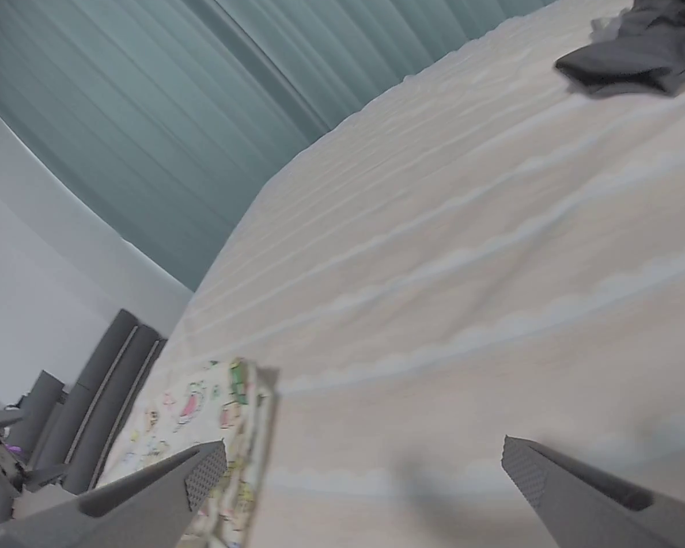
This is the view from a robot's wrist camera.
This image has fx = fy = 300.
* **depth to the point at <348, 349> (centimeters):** 23
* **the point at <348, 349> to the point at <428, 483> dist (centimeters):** 12
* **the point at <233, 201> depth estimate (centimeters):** 177
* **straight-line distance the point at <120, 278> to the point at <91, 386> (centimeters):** 77
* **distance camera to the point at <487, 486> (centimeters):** 10
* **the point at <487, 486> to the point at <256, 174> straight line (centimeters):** 175
